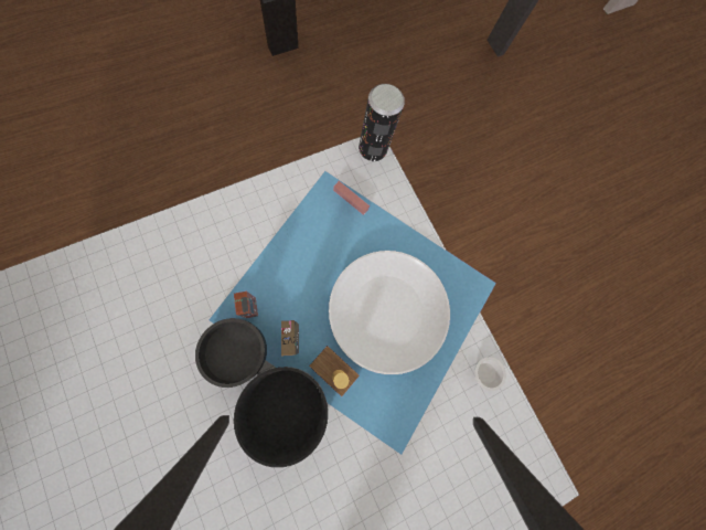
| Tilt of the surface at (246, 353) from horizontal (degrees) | 0 |
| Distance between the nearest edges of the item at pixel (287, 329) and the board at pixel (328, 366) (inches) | 1 |
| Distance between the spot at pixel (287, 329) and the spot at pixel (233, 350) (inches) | 5 |
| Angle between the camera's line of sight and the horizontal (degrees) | 76 |
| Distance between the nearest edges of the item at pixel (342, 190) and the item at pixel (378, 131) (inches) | 3 |
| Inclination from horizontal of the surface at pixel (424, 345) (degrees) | 28 |
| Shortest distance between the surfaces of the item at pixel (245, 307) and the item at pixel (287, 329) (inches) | 2 |
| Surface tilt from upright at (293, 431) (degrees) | 90 |
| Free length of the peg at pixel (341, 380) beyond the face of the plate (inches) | 2 |
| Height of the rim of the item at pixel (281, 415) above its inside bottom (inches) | 2 |
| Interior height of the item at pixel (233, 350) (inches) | 1 |
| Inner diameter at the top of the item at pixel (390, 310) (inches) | 7 |
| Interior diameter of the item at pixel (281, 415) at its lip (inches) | 5 |
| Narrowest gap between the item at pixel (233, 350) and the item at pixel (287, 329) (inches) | 1 |
